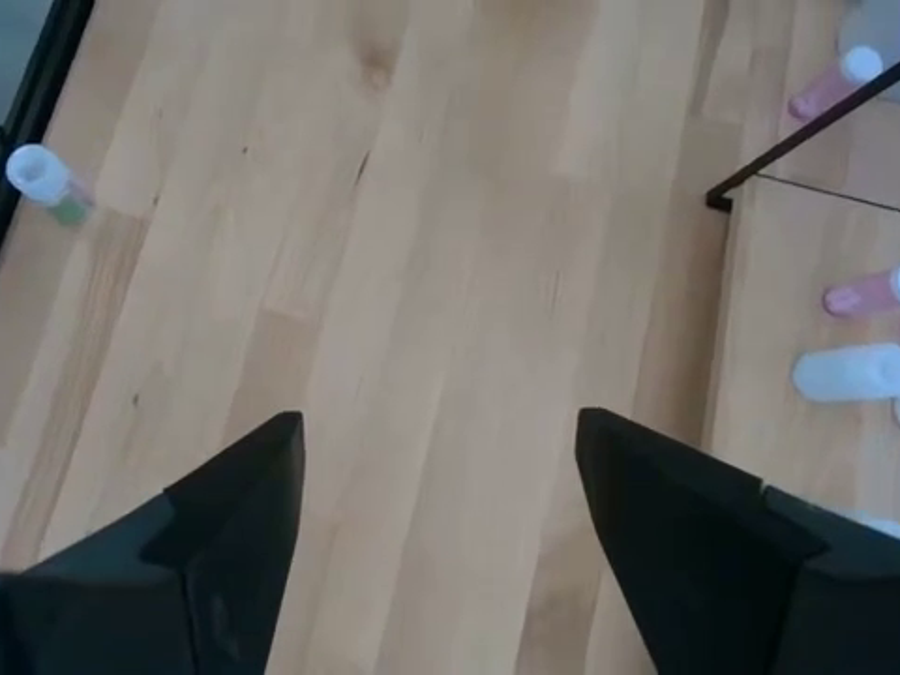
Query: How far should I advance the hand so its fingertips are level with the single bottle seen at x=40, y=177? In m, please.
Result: 0.300 m
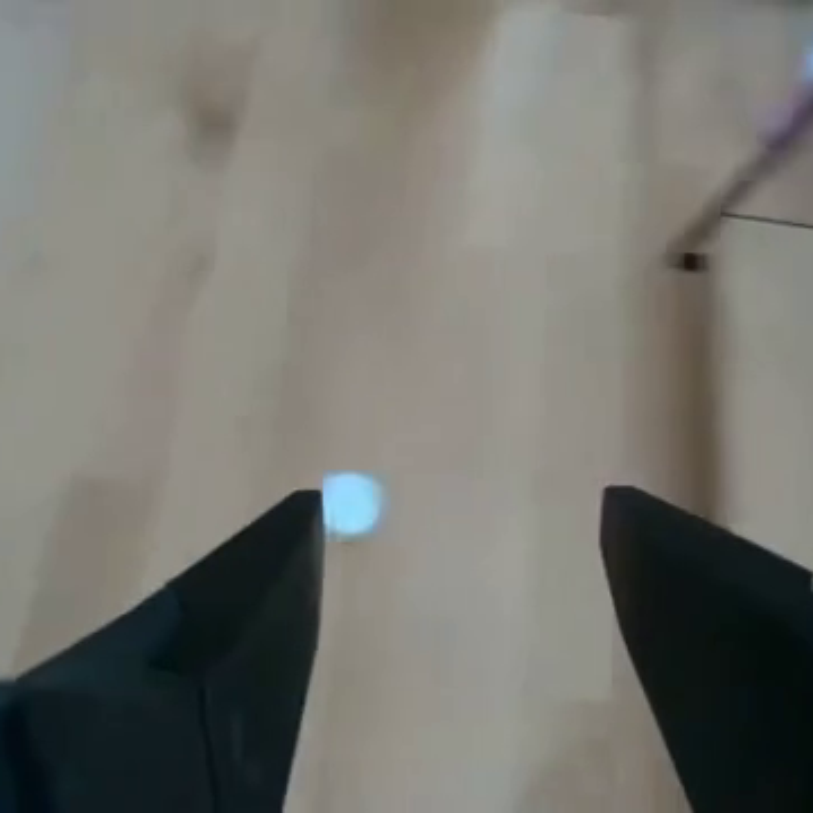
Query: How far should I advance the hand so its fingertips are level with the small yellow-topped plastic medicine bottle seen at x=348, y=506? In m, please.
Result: 0.175 m
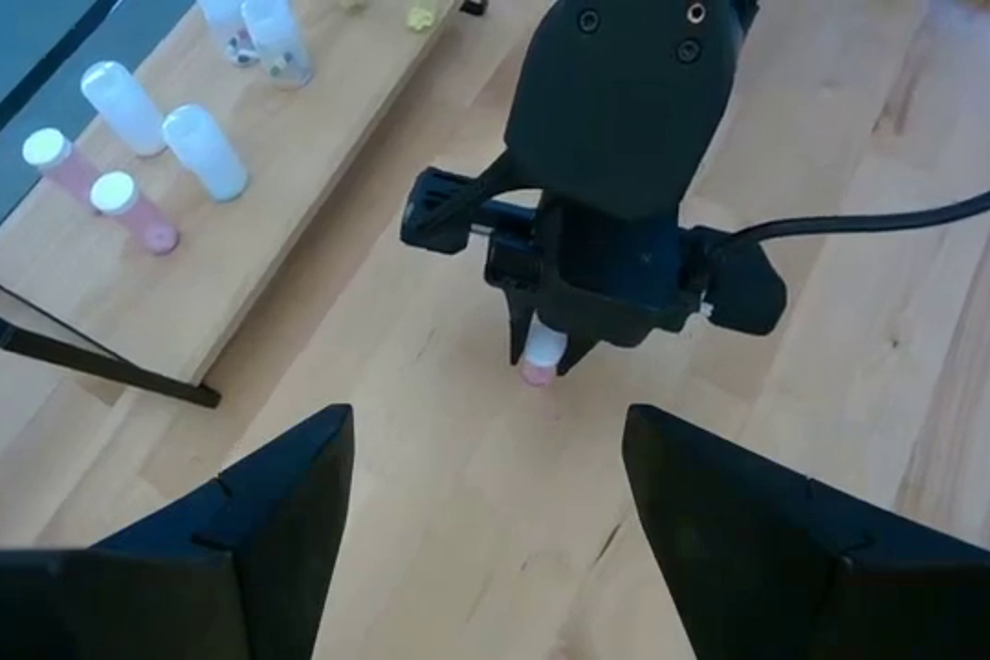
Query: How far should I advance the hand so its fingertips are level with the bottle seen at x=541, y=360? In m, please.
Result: 0.219 m
